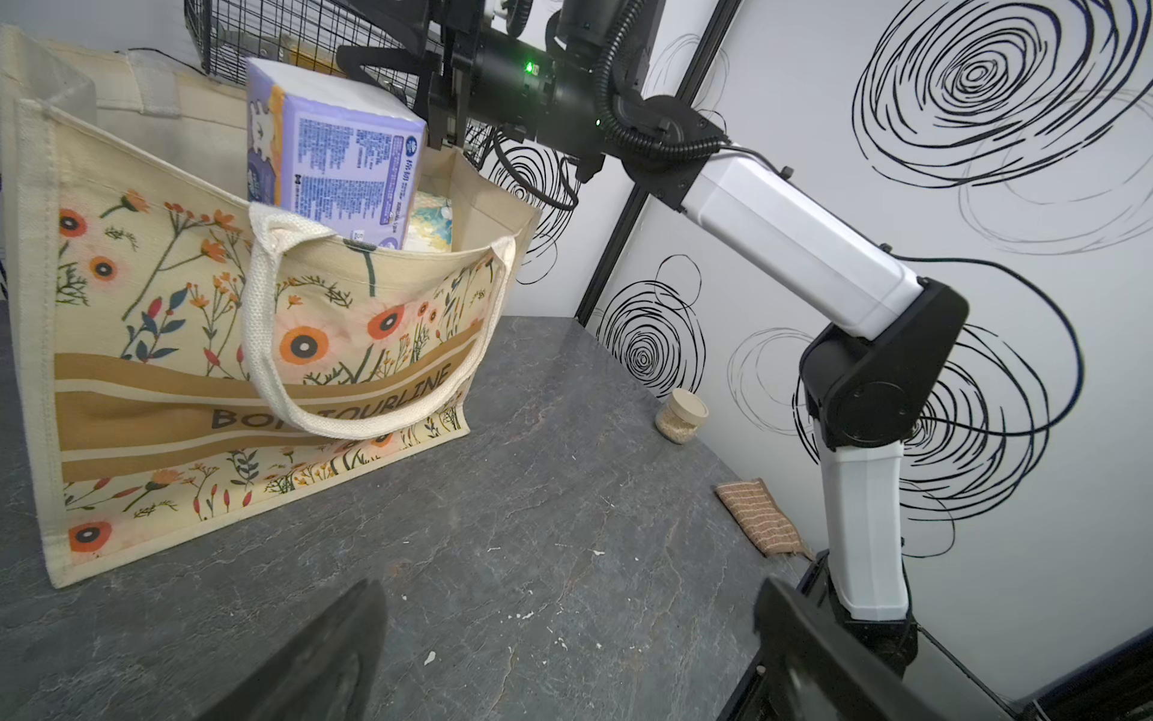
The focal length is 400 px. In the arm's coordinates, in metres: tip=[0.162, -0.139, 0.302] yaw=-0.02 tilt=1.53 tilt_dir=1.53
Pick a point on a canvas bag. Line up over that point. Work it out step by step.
Canvas bag: pixel (157, 399)
Where the gripper would land: below the image
Offset right in the image: about -0.230 m
Offset up in the image: about 0.167 m
Image right, in the arm's axes = (cos(yaw), sin(yaw)) = (cos(-0.02), sin(-0.02)) = (1.000, -0.020)
Image up, in the arm's axes = (-sin(yaw), cos(yaw)) = (0.020, 1.000)
Move = offset right * image right + offset up * image up = -0.230 * (1.000, -0.020) + 0.167 * (0.020, 1.000) = (-0.227, 0.172) m
Target = tip + move = (0.162, -0.139) + (-0.227, 0.172) = (-0.065, 0.033) m
Distance to move = sqrt((-0.227)^2 + 0.172^2) = 0.285 m
Lined up already (within 0.02 m)? 0.285 >= 0.02, so no
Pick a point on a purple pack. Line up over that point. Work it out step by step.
Purple pack: pixel (348, 161)
Where the gripper would land: below the image
Offset right in the image: about -0.163 m
Offset up in the image: about 0.234 m
Image right, in the arm's axes = (cos(yaw), sin(yaw)) = (cos(-0.02), sin(-0.02)) = (1.000, -0.020)
Image up, in the arm's axes = (-sin(yaw), cos(yaw)) = (0.020, 1.000)
Move = offset right * image right + offset up * image up = -0.163 * (1.000, -0.020) + 0.234 * (0.020, 1.000) = (-0.158, 0.237) m
Target = tip + move = (0.162, -0.139) + (-0.158, 0.237) = (0.004, 0.098) m
Distance to move = sqrt((-0.158)^2 + 0.237^2) = 0.285 m
Lined up already (within 0.02 m)? 0.285 >= 0.02, so no
